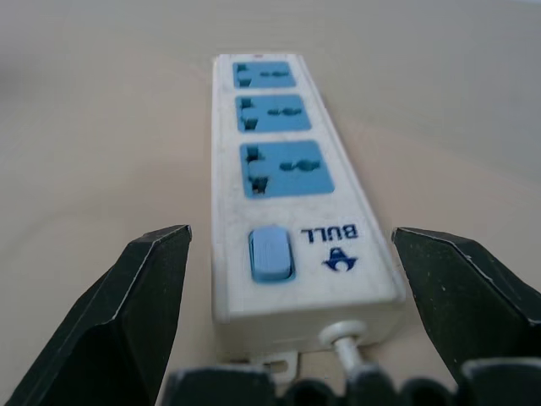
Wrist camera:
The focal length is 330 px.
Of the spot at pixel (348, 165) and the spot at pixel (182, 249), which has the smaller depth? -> The spot at pixel (182, 249) is closer.
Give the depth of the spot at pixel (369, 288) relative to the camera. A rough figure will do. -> Roughly 10 centimeters from the viewpoint.
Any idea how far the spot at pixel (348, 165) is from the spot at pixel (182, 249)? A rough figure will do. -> Just about 8 centimeters.
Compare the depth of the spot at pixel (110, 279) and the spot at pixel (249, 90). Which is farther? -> The spot at pixel (249, 90) is the farther one.
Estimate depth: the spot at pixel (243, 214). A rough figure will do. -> About 12 centimeters.
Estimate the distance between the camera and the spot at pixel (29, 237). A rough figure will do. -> Approximately 15 centimeters.
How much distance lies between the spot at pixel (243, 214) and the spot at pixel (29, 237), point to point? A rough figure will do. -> Looks like 10 centimeters.
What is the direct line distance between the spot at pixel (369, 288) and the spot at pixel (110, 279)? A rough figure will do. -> Best guess: 7 centimeters.
